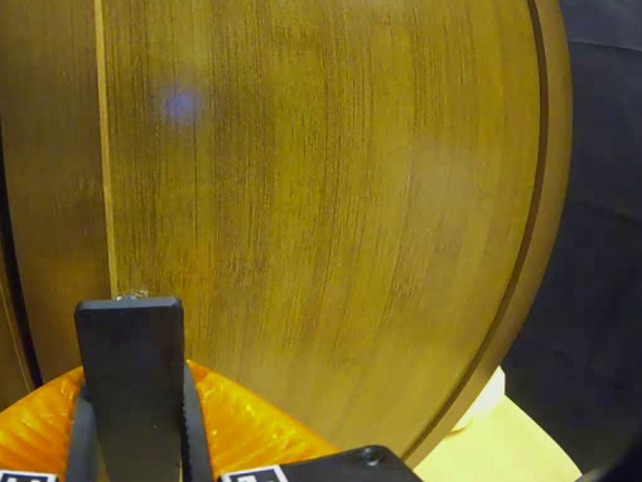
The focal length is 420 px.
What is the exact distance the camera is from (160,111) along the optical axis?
11.4cm

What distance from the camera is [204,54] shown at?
0.372 ft

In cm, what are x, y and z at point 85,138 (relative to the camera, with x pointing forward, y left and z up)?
(9.2, 6.2, 3.2)

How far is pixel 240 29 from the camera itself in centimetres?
11.5

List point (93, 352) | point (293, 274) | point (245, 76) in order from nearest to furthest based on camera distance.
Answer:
point (93, 352) → point (245, 76) → point (293, 274)

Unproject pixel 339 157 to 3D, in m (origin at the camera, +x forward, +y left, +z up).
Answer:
(0.150, -0.008, 0.034)

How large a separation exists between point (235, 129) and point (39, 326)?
0.102 m

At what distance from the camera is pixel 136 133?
0.371 ft

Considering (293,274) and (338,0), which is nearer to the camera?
(338,0)

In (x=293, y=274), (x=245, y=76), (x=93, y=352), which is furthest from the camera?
(x=293, y=274)

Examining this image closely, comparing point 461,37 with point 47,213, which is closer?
point 47,213

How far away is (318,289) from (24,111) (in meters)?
0.135

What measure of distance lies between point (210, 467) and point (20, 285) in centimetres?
9.0

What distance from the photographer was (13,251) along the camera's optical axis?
10.0cm

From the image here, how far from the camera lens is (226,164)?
13.1 cm

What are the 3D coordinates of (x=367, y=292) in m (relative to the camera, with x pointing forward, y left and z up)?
(0.186, -0.023, -0.026)

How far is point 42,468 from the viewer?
64 mm

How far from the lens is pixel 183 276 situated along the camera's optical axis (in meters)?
0.143

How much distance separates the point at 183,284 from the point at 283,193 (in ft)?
0.172

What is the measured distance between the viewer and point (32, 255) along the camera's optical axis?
99 millimetres

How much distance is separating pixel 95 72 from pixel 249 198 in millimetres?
72

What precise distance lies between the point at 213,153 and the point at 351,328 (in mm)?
114
